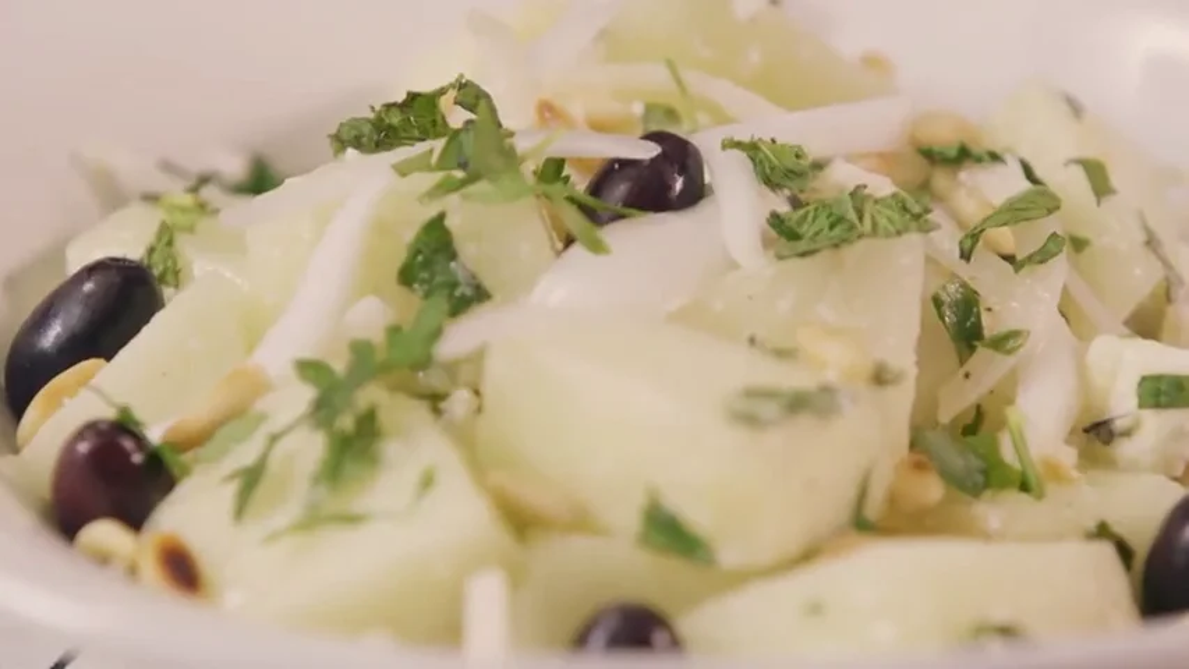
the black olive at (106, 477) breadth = 1.2 cm
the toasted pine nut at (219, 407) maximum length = 1.2 cm
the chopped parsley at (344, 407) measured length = 2.9 cm
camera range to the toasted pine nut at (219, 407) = 21.4 cm
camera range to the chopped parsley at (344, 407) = 20.0 cm
